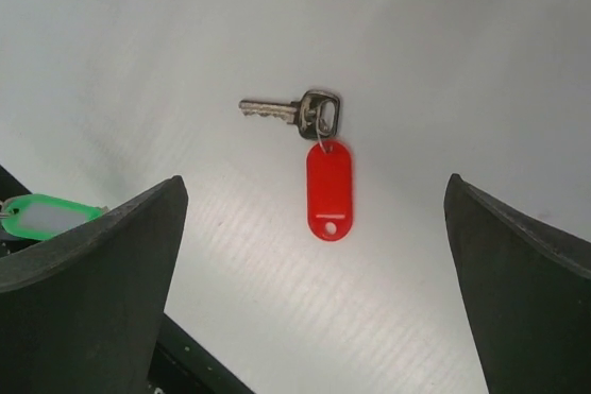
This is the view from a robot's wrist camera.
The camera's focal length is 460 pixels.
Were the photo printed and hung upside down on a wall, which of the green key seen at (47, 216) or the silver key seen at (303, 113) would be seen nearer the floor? The silver key
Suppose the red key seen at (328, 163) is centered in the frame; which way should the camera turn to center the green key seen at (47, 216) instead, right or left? Left
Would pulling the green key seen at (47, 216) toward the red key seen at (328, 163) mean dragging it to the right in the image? Yes
